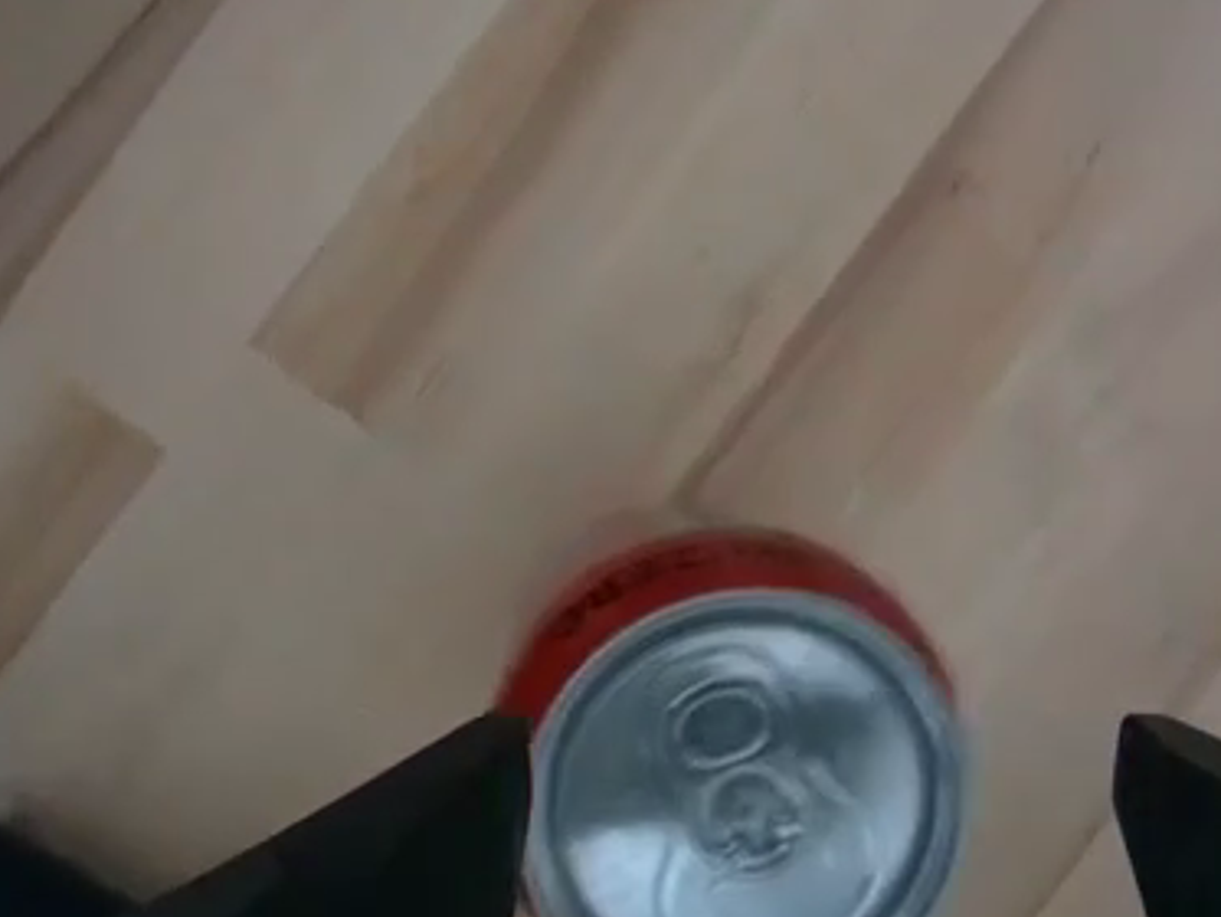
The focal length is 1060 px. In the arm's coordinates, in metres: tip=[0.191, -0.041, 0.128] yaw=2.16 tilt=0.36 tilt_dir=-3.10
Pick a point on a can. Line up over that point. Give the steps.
Can: at (725, 686)
Going straight down, the gripper lands at: (806, 737)
Gap right in the picture ≈ -0.010 m
Gap up in the picture ≈ 0.007 m
Picture right, in the arm's axes = (cos(yaw), sin(yaw)) = (cos(2.16), sin(2.16)) = (-0.556, 0.831)
Picture up, in the arm's axes = (-sin(yaw), cos(yaw)) = (-0.831, -0.556)
Move = gap right × picture right + gap up × picture up = -0.010 × (-0.556, 0.831) + 0.007 × (-0.831, -0.556) = (0.000, -0.012) m
New position = tip + move = (0.191, -0.041) + (0.000, -0.012) = (0.191, -0.053) m
Length of the move = √(0.000² + (-0.012)²) = 0.012 m
Lined up before the move (within 0.02 m)? 0.012 < 0.02, so yes
